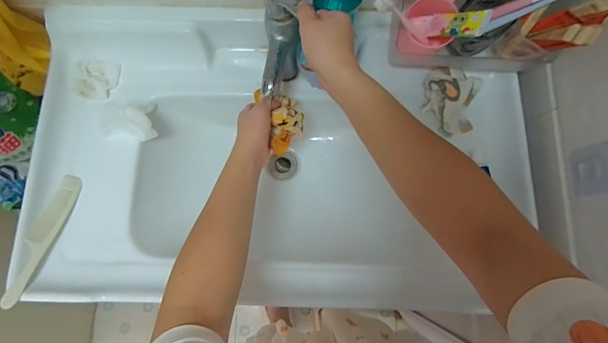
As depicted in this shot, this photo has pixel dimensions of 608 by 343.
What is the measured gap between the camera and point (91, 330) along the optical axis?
1265 mm

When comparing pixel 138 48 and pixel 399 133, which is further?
pixel 138 48

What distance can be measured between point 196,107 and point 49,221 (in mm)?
330

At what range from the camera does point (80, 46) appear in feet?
1.885

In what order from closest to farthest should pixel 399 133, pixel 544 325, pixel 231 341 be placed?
pixel 544 325 → pixel 399 133 → pixel 231 341

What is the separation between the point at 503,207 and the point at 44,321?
1375mm

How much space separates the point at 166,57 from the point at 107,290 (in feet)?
1.328

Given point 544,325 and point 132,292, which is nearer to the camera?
point 544,325

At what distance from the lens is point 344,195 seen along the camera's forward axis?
736mm

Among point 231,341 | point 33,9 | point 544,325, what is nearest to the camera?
point 544,325

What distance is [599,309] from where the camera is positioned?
0.783 feet

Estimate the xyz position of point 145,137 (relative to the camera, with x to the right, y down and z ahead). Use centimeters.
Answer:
(-26.8, -5.7, 56.8)

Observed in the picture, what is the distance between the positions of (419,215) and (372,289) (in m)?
0.250

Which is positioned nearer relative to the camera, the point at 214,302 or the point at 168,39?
the point at 214,302

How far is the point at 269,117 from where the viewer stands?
489 mm

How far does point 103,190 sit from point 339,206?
1.478 feet

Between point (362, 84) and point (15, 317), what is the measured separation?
1253 mm

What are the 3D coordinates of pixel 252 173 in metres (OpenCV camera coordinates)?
(-0.070, 0.002, 0.458)

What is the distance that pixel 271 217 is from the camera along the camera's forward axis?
719 millimetres

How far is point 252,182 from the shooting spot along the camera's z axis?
1.491 feet

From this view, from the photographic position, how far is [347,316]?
58.3cm

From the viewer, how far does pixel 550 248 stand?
0.298 metres

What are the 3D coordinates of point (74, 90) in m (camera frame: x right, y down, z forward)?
(-0.405, -0.142, 0.584)
